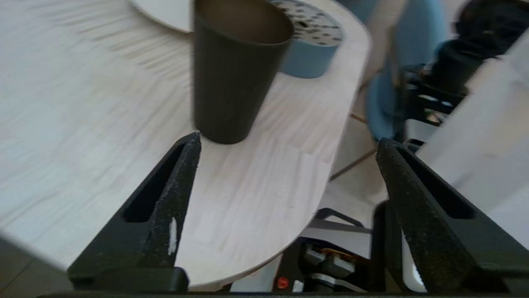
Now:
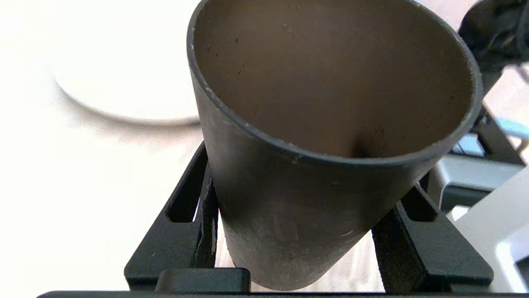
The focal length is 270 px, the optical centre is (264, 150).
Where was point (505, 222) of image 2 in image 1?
[433, 155]
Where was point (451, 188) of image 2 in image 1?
[412, 143]
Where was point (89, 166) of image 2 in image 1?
[142, 55]
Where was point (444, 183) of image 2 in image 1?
[408, 138]
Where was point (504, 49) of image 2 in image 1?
[483, 39]
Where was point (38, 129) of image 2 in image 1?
[113, 28]
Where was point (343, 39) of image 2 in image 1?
out of view
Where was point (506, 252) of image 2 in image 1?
hidden
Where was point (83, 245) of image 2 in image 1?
[134, 93]
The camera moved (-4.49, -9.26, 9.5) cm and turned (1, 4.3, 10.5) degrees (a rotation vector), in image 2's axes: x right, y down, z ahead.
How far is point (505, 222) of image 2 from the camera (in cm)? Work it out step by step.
Match in image 1: (433, 155)
Lens distortion: small
Corrected for the turn = (433, 155) rotated by (-1, -4.3, -10.5) degrees = (405, 132)
Disparity in x = 405 - 505 = -100 px
Pixels from centre = 405 - 264 = 141 px
Depth = (focal length × move right - pixels from centre × move ahead) / disparity = (270 × (-4.49) - 141 × 9.5) / (-100) = (-1212.3 - 1339.5) / (-100) = -2551.8 / (-100) = 25.5 cm
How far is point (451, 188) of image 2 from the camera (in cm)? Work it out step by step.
Match in image 1: (412, 143)
Lens distortion: small
Corrected for the turn = (412, 143) rotated by (-1, -4.3, -10.5) degrees = (383, 124)
Disparity in x = 383 - 451 = -68 px
Pixels from centre = 383 - 264 = 119 px
Depth = (focal length × move right - pixels from centre × move ahead) / disparity = (270 × (-4.49) - 119 × 9.5) / (-68) = (-1212.3 - 1130.5) / (-68) = -2342.8 / (-68) = 34.5 cm
